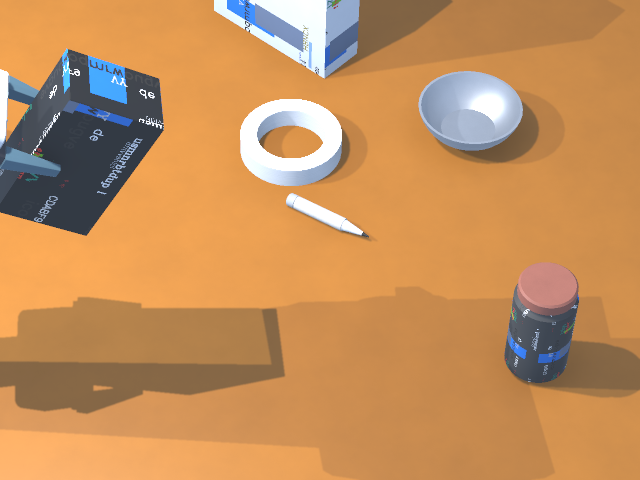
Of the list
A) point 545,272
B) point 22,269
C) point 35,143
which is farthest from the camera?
point 22,269

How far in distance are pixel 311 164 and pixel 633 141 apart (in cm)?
37.1

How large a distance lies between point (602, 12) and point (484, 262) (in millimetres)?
437

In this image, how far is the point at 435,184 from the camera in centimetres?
197.9

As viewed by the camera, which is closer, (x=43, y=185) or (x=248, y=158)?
(x=43, y=185)

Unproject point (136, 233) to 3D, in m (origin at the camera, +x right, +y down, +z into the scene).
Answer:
(-0.197, -0.007, 1.923)

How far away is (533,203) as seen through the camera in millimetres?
1963

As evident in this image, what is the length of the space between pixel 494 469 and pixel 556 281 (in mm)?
191

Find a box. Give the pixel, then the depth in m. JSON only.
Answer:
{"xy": [83, 137], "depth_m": 1.580}

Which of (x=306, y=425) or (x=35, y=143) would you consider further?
(x=306, y=425)

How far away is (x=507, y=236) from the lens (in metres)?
1.930

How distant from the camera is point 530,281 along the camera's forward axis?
172.8cm

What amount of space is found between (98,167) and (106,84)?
8.0 cm

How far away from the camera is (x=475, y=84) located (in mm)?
2050

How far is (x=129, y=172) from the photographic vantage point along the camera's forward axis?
1623mm

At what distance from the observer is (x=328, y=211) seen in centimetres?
193.0

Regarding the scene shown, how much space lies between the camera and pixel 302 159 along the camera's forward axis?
6.455ft

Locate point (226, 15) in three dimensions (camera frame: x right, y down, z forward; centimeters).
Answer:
(-11.2, -26.9, 215.1)
